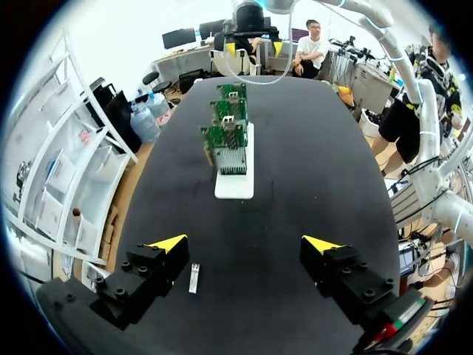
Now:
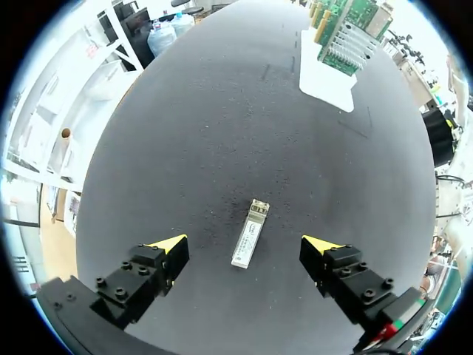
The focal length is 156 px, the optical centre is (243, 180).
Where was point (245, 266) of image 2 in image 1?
[194, 293]
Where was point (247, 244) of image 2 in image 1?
[193, 283]
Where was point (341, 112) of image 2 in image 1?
[243, 202]
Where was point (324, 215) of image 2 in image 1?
[231, 268]
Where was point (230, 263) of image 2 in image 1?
[189, 292]
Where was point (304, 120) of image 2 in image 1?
[216, 219]
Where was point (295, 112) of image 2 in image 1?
[211, 215]
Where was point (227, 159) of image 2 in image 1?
hidden
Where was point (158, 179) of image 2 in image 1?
hidden
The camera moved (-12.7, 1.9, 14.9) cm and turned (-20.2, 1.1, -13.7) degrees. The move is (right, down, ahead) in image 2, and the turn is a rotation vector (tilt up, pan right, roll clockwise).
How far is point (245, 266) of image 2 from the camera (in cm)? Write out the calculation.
Same point in image 1: (194, 293)
Lens distortion: too large to triangulate
Depth ≈ 11.2 cm
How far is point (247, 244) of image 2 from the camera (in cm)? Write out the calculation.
Same point in image 1: (193, 283)
Lens distortion: too large to triangulate
Depth ≈ 11.5 cm
